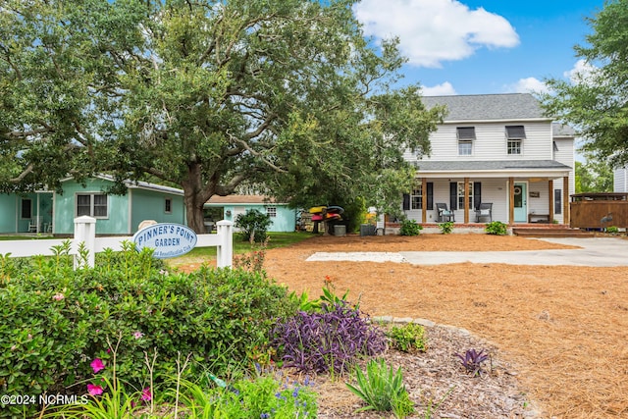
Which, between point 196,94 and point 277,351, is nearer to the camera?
point 277,351

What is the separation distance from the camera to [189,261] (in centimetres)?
1078

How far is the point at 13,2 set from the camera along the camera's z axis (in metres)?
12.2

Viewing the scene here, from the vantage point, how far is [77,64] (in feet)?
42.3

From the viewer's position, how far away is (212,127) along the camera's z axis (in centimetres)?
1382

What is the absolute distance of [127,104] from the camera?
12.6 metres

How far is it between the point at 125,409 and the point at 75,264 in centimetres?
160

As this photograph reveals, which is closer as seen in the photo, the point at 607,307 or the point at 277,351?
the point at 277,351

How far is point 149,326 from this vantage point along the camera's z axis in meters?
2.46

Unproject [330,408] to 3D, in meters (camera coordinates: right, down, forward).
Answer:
(0.09, 1.16, 2.37)

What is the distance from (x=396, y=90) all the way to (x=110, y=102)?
1187 centimetres

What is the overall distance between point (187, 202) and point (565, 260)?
1330 cm

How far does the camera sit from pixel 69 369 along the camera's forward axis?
2.21 m

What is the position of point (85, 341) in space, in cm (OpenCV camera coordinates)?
(-125, 73, 223)

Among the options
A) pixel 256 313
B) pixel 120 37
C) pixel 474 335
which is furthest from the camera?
pixel 120 37

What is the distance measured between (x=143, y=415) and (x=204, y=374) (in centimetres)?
47

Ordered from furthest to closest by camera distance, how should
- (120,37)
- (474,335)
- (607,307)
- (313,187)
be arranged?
(313,187)
(120,37)
(607,307)
(474,335)

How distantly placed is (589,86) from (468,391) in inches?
847

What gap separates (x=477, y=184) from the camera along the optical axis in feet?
70.3

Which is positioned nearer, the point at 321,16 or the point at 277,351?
the point at 277,351

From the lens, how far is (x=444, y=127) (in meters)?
21.9

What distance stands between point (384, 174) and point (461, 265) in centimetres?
665

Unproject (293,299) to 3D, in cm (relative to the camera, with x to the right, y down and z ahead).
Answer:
(-19, 84, 377)
